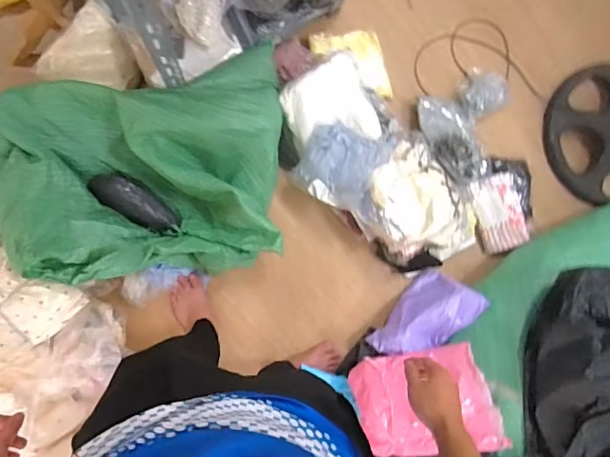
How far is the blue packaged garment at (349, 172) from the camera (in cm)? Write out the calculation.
Opposite edges: (383, 136), (340, 210)
Actual size ≈ 23.2 cm
Size in the image = √((383 - 340)² + (210 - 136)²) = 86 px
Focal length ≈ 460 px
Distance = focal length × actual size / size in the image = 460 × 23.2 / 86 = 124.1 cm
